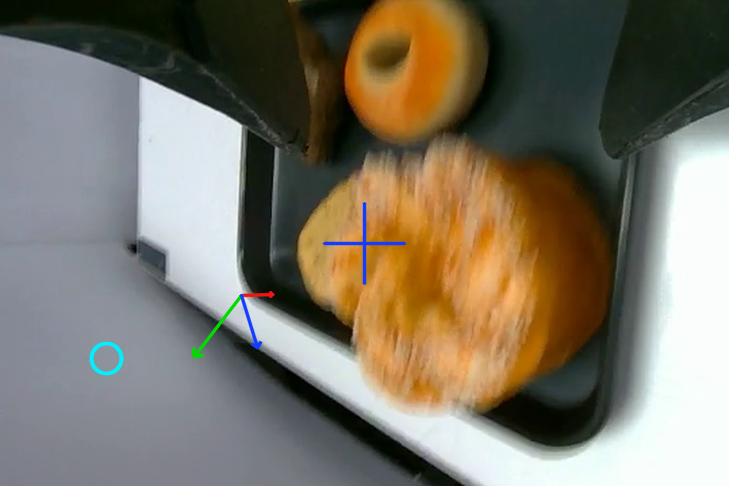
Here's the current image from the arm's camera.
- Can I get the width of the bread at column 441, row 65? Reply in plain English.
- roughly 9.2 cm
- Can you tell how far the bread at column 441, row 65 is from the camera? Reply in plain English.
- That's 27.0 cm.
